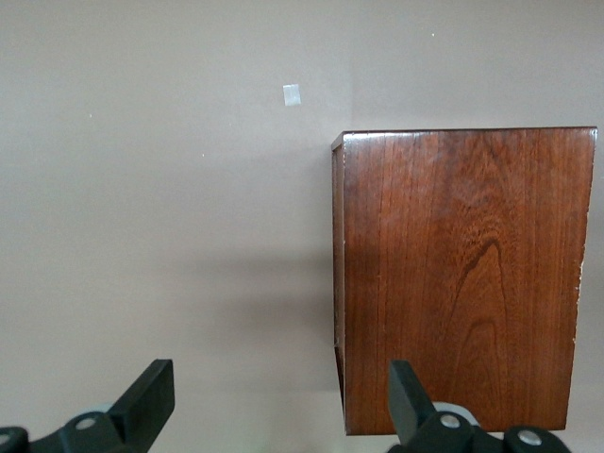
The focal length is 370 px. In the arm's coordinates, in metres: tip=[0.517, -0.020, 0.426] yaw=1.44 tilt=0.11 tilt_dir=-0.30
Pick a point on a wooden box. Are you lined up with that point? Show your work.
Wooden box: at (460, 224)
Where the gripper would land: (303, 217)
Gap right in the picture ≈ 0.167 m
Gap up in the picture ≈ 0.023 m
Picture right, in the arm's axes = (cos(yaw), sin(yaw)) = (cos(1.44), sin(1.44)) = (0.130, 0.991)
Picture up, in the arm's axes = (-sin(yaw), cos(yaw)) = (-0.991, 0.130)
Move = gap right * picture right + gap up * picture up = 0.167 * (0.130, 0.991) + 0.023 * (-0.991, 0.130) = (-0.001, 0.168) m
Target = tip + move = (0.517, -0.020) + (-0.001, 0.168) = (0.516, 0.148) m
Distance to move = sqrt((-0.001)^2 + 0.168^2) = 0.168 m
Lined up (within 0.02 m)? 0.168 >= 0.02, so no
